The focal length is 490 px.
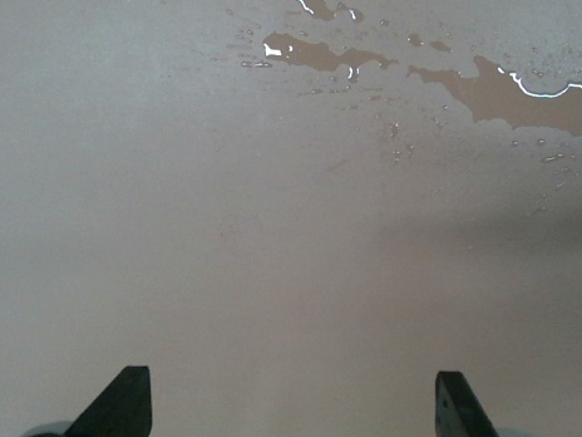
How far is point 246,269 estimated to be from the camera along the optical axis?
636mm

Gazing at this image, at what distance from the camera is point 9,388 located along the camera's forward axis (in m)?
0.713

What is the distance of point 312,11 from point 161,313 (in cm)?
42.7

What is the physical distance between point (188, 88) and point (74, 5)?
0.521 ft

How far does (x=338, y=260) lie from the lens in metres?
0.621

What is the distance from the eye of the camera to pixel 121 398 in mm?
135

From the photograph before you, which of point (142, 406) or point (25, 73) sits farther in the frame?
point (25, 73)

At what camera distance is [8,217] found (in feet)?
2.128

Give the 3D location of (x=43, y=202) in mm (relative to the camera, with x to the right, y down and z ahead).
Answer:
(-314, -20, 639)

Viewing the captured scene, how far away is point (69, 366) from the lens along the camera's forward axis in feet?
2.281

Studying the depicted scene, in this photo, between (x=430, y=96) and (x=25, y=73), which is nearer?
(x=430, y=96)

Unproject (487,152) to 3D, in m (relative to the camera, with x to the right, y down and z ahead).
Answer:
(0.237, -0.079, 0.570)

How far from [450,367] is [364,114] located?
355 millimetres

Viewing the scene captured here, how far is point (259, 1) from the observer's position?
0.554 metres

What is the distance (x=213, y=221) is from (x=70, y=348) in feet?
0.906

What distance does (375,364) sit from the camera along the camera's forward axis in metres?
0.652

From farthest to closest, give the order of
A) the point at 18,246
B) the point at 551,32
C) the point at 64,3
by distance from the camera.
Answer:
the point at 18,246 → the point at 64,3 → the point at 551,32

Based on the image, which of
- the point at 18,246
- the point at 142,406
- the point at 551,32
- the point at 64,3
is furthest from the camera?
the point at 18,246

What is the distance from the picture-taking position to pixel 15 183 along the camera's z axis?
636 mm

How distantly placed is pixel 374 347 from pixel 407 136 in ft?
0.923

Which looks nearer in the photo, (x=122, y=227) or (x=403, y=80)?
(x=403, y=80)

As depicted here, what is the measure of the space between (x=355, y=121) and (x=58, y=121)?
1.190 ft

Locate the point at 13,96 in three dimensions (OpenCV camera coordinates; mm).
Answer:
(-336, -148, 609)
